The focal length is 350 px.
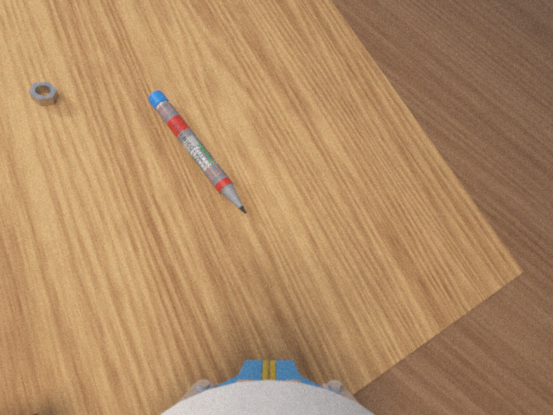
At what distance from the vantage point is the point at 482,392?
0.730ft

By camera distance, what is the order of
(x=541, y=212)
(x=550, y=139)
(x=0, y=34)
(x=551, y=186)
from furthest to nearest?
(x=550, y=139) > (x=551, y=186) > (x=541, y=212) > (x=0, y=34)

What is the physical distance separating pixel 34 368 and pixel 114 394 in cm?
3.7

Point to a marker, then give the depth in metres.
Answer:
(194,148), 0.222 metres

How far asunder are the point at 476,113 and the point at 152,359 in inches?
14.91

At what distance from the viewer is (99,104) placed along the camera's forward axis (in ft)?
0.742

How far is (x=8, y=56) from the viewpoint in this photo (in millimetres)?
220

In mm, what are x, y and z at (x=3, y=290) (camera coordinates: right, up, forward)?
(-129, -39, 165)

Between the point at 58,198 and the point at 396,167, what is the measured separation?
24.3 cm

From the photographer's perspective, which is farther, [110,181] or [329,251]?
[329,251]

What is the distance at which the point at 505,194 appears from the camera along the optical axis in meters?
0.323

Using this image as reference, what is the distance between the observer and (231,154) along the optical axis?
24.2 centimetres

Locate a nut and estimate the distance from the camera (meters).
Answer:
[43,89], 0.214 meters

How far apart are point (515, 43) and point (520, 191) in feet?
0.902

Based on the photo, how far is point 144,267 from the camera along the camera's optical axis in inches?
7.47

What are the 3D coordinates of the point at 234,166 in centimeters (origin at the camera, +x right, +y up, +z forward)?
(-2.9, 2.8, 23.8)

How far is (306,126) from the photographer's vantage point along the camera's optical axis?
277 millimetres

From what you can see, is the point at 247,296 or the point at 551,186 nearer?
the point at 247,296

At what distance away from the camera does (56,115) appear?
0.213m
